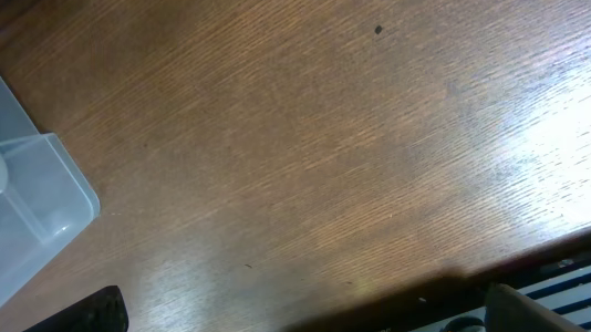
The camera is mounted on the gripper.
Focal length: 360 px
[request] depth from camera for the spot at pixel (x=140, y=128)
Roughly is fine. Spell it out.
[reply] Twenty-six centimetres
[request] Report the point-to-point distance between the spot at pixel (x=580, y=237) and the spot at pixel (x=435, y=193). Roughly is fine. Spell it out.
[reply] Ten centimetres
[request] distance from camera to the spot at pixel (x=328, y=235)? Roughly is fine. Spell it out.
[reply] Twenty-seven centimetres
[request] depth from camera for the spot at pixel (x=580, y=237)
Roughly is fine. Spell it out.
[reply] Twenty-four centimetres
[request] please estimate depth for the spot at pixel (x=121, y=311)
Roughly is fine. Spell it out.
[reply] Nine centimetres
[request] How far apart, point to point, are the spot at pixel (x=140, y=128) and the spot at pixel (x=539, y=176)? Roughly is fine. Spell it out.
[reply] Twenty-eight centimetres
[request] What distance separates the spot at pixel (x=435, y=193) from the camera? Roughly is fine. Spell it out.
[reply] Twenty-five centimetres
